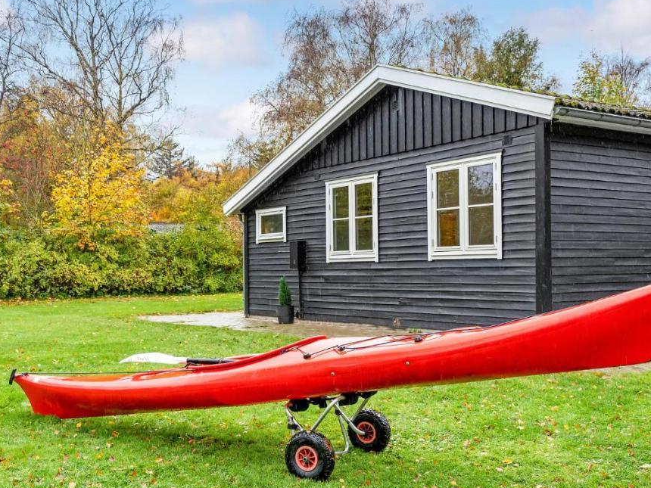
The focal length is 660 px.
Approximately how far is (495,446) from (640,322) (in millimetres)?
1693

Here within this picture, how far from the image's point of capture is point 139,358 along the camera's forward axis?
5.63 metres

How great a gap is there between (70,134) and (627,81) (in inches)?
1038

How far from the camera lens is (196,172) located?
38.9 m

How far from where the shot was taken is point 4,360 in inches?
326

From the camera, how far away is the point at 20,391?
254 inches

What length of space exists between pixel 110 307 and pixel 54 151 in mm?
12800

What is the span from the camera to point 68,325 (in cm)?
1230

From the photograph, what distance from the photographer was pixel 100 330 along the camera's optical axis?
38.1 ft

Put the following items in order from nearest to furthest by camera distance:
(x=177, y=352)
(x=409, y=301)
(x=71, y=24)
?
1. (x=177, y=352)
2. (x=409, y=301)
3. (x=71, y=24)

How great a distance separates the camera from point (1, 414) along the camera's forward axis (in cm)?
557

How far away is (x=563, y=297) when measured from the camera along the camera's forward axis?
361 inches

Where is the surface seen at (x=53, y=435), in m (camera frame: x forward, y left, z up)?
(4.98, 2.07, -1.46)

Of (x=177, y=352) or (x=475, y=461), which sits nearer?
(x=475, y=461)

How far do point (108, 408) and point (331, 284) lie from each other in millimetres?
8105

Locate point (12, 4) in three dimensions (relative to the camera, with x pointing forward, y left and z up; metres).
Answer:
(27.35, 12.90, 9.88)

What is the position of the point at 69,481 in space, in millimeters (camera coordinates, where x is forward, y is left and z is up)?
(3998, 1568, -1454)

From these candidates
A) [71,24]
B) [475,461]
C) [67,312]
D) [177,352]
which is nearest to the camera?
[475,461]

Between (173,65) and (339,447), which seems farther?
(173,65)

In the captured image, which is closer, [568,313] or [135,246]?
[568,313]

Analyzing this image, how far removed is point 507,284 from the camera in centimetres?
954

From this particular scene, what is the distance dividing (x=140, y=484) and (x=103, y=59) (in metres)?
26.9

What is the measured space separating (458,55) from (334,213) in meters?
19.4
